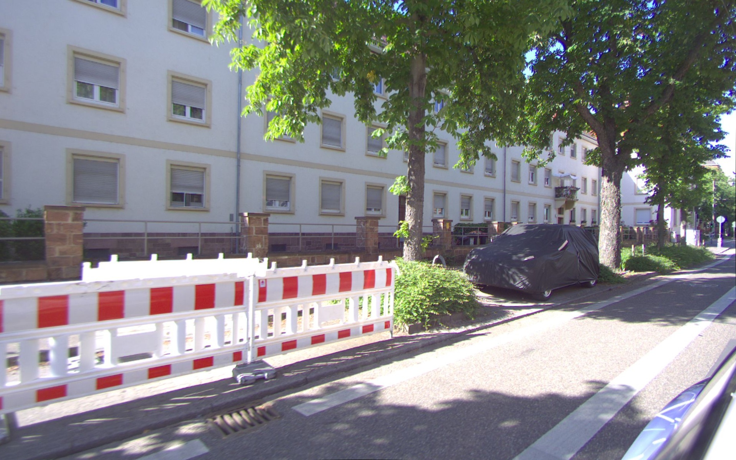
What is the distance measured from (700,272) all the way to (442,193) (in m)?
12.6

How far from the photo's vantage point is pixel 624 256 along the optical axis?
1309 centimetres

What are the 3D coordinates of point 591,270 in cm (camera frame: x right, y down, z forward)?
(597, 112, 993)

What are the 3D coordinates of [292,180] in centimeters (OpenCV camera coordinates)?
(-304, -187, 1642)

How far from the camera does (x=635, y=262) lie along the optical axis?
1352 centimetres

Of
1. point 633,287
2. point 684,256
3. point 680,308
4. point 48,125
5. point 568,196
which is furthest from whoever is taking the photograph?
point 568,196

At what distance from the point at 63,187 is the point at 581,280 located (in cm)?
1473

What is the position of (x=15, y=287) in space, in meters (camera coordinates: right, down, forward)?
(-5.71, 0.98, 6.25)

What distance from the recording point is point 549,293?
835 centimetres

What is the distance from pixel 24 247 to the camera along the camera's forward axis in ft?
27.7

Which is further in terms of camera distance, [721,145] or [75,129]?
[721,145]

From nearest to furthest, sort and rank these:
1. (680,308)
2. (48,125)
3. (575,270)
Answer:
1. (680,308)
2. (575,270)
3. (48,125)

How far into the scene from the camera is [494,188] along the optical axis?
26.7 m

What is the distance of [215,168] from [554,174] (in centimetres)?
2870

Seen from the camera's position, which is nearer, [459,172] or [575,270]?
[575,270]

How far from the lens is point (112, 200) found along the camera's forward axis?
12356mm

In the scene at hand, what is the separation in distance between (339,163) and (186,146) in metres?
6.82

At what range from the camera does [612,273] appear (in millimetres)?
11129

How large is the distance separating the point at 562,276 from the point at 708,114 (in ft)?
49.1

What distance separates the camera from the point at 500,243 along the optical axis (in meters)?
9.29

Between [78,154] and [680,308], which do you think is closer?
[680,308]

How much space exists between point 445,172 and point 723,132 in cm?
1479

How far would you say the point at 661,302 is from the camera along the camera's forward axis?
8.05 metres
